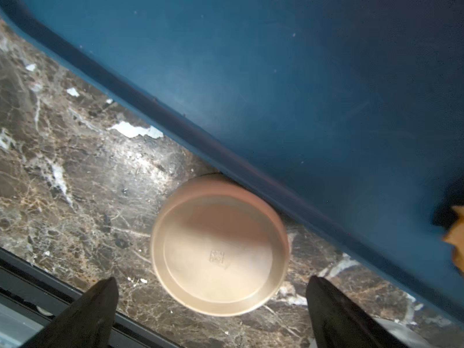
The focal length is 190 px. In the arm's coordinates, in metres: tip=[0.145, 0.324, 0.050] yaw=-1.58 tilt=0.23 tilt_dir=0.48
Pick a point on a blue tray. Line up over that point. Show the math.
Blue tray: at (330, 99)
Going straight down, the gripper lands at: (212, 271)
Offset right in the image ≈ 0.056 m
Offset up in the image ≈ 0.085 m
Image right, in the arm's axes = (cos(yaw), sin(yaw)) = (cos(-1.58), sin(-1.58)) = (-0.009, -1.000)
Image up, in the arm's axes = (-sin(yaw), cos(yaw)) = (1.000, -0.009)
Move = offset right × image right + offset up × image up = 0.056 × (-0.009, -1.000) + 0.085 × (1.000, -0.009) = (0.084, -0.057) m
New position = tip + move = (0.145, 0.324) + (0.084, -0.057) = (0.229, 0.267) m
Distance to move = √(0.084² + (-0.057)²) = 0.102 m
Already lined up (within 0.02 m)? 0.102 ≥ 0.02, so no
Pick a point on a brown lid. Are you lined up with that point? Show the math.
Brown lid: at (243, 267)
Going straight down, the gripper lands at: (212, 271)
Offset right in the image ≈ 0.017 m
Offset up in the image ≈ 0.004 m
Image right, in the arm's axes = (cos(yaw), sin(yaw)) = (cos(-1.58), sin(-1.58)) = (-0.009, -1.000)
Image up, in the arm's axes = (-sin(yaw), cos(yaw)) = (1.000, -0.009)
Move = offset right × image right + offset up × image up = 0.017 × (-0.009, -1.000) + 0.004 × (1.000, -0.009) = (0.004, -0.017) m
New position = tip + move = (0.145, 0.324) + (0.004, -0.017) = (0.149, 0.307) m
Distance to move = √(0.004² + (-0.017)²) = 0.017 m
Lined up (within 0.02 m)? 0.017 < 0.02, so yes
